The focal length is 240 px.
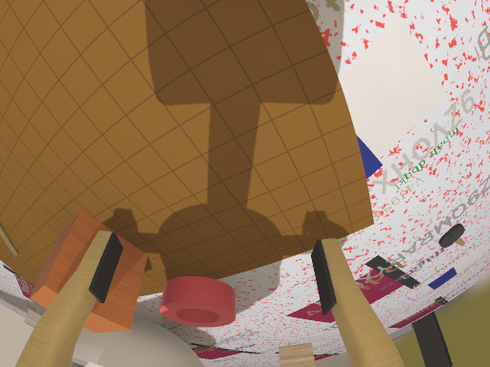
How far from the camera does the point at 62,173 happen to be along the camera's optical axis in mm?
91

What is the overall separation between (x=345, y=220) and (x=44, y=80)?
0.153 metres

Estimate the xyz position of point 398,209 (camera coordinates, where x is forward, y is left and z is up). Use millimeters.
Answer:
(115, -87, -15)

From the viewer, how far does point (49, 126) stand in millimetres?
76

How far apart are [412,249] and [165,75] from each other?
0.190 m

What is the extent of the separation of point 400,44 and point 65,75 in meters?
0.122

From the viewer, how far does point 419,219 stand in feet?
0.403

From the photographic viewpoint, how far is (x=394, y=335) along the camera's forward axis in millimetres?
1554

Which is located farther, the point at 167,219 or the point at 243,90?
the point at 167,219

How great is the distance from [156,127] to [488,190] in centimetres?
21.8

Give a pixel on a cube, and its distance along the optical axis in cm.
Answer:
(69,261), 8.5 cm

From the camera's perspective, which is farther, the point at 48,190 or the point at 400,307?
the point at 400,307

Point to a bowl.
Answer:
[134,348]

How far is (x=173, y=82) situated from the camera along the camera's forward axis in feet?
0.235

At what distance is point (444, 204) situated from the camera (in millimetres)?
116

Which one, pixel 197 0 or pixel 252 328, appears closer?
pixel 197 0

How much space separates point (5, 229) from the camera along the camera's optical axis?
12.0 centimetres

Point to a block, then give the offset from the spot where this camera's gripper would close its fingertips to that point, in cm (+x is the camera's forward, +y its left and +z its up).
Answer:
(32,317), offset (16.4, 36.6, -21.5)

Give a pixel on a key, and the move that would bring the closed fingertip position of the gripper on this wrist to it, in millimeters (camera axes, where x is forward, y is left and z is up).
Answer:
(453, 236), offset (45, -180, -17)

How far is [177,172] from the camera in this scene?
0.309ft

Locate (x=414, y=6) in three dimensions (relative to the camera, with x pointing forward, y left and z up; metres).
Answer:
(0.052, -0.060, 0.063)
